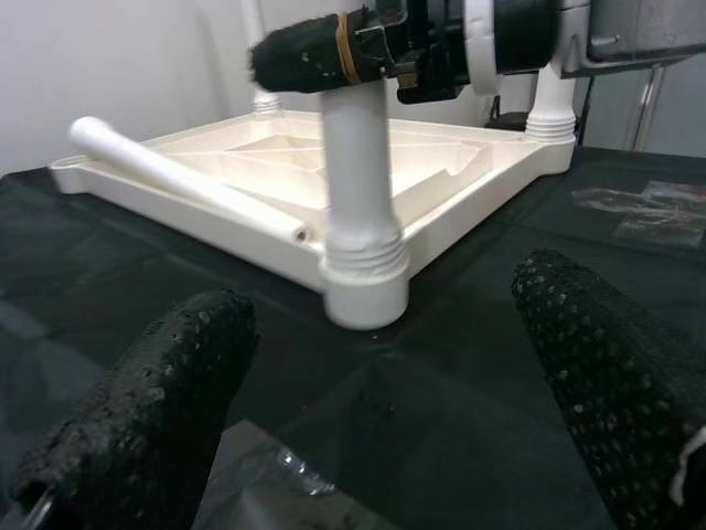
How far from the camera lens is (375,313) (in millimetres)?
281

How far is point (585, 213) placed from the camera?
41.7cm

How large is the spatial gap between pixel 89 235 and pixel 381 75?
383mm

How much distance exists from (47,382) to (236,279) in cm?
13.9

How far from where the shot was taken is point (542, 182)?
496 millimetres

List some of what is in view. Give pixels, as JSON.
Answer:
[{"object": "loose leg", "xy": [182, 183]}]

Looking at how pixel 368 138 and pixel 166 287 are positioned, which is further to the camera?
pixel 166 287

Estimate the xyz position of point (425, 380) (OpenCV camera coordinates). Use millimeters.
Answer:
(38, 64, 244)

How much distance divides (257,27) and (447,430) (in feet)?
2.13

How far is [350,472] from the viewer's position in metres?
0.20

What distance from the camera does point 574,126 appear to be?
50.8cm

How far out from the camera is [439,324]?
286 millimetres

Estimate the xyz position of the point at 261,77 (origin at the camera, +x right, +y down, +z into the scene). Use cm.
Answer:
(-4.7, -9.4, 22.4)

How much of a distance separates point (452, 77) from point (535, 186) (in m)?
0.32

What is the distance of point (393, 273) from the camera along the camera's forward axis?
276mm

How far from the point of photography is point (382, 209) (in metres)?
0.26

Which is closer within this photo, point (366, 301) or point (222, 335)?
point (222, 335)

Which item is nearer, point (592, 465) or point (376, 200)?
point (592, 465)
